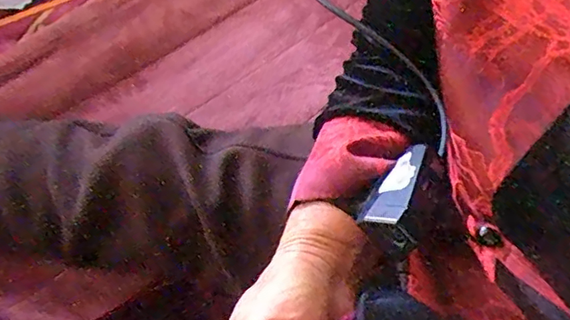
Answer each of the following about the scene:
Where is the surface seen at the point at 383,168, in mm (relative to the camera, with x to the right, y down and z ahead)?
(60, 5, 316)

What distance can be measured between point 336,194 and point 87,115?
0.410m

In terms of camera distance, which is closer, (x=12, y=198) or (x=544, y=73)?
(x=544, y=73)

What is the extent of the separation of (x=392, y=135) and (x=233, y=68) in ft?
1.194

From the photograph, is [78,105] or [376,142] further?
[78,105]

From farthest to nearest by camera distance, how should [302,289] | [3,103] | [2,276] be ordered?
[3,103]
[2,276]
[302,289]

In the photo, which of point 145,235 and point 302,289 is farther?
point 145,235

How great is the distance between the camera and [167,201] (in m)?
0.455

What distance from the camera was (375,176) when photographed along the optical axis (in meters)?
0.314

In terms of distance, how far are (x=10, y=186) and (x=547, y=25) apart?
0.507 m

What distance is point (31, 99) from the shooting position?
1.994 feet

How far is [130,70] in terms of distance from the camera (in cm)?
65.0

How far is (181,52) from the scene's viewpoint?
662mm

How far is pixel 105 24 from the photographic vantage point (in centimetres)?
67.0

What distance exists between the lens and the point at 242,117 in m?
0.621

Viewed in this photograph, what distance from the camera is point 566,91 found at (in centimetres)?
21.6

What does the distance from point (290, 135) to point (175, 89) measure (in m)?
0.228

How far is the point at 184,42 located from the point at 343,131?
0.393m

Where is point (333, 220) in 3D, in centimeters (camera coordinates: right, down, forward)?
(2.8, 3.5, 30.5)

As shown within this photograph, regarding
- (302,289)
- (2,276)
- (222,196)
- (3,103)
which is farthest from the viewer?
(3,103)

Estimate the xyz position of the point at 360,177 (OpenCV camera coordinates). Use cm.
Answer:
(4.5, 1.0, 31.4)

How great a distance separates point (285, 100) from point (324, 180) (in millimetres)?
336

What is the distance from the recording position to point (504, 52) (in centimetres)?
22.6
